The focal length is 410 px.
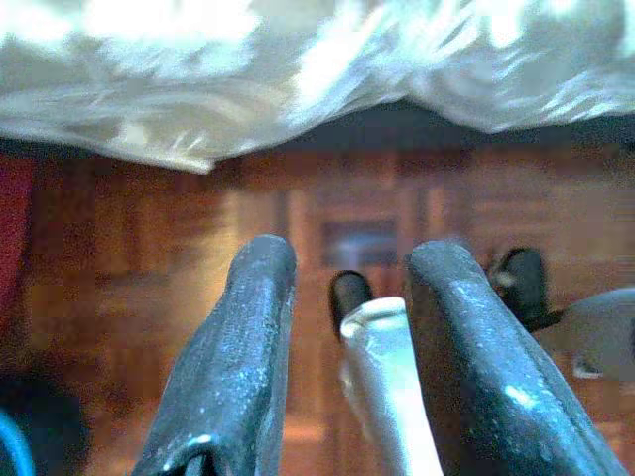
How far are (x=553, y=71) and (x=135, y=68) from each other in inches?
12.94

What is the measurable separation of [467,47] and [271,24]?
0.475ft

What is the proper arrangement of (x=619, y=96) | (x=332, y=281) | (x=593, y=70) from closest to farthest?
(x=593, y=70) < (x=619, y=96) < (x=332, y=281)

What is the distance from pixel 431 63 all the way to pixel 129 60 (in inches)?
8.65

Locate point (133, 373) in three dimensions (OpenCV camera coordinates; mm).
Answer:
(-321, 236, 691)

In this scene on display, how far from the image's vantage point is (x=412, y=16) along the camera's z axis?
0.862 ft

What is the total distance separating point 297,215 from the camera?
670 millimetres

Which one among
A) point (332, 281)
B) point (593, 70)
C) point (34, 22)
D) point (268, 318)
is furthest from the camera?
point (332, 281)

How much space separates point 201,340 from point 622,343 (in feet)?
1.474

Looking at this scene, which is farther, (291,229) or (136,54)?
(291,229)

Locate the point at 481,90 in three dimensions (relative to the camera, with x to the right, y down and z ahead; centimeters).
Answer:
(14.5, -13.1, 35.0)

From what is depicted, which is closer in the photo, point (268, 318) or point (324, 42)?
point (268, 318)

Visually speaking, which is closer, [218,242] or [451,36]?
[451,36]

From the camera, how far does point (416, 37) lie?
0.280 meters

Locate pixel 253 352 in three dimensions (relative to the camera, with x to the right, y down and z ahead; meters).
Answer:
(-0.010, 0.017, 0.060)

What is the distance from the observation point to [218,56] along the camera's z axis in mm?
268

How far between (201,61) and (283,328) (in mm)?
252

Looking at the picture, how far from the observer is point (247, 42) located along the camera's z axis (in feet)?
0.860

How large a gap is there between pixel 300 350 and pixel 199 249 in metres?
0.240

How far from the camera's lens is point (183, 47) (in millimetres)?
259

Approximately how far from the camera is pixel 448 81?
33.7 centimetres

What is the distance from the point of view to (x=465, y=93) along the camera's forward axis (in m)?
0.355

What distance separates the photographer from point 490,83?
34.1 cm
